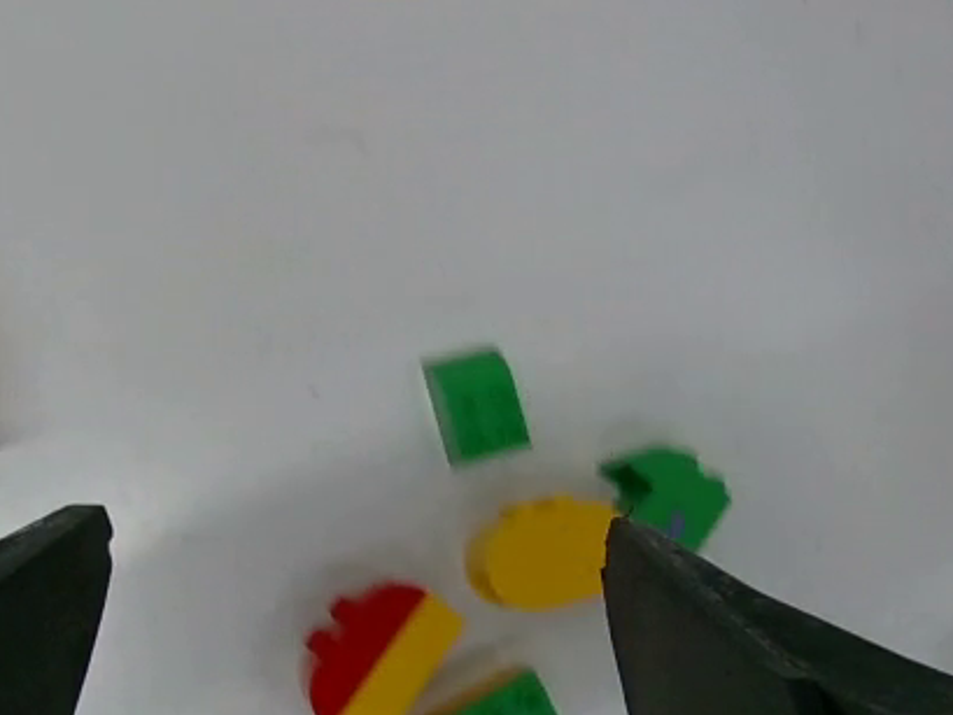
Query: On which side, left or right, of the fingers is the green square seen at (471, 390)?
Result: Should be right.
